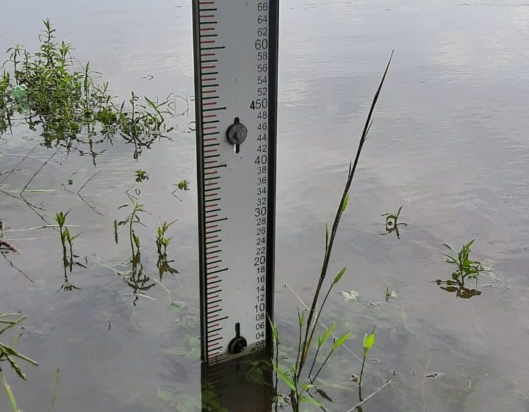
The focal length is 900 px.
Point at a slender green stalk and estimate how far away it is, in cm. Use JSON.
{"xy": [333, 231], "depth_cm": 152.7}
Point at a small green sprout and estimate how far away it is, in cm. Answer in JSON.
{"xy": [393, 223], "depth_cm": 225.8}
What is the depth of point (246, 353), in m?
1.81
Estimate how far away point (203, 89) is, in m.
1.65
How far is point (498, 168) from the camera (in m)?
2.55
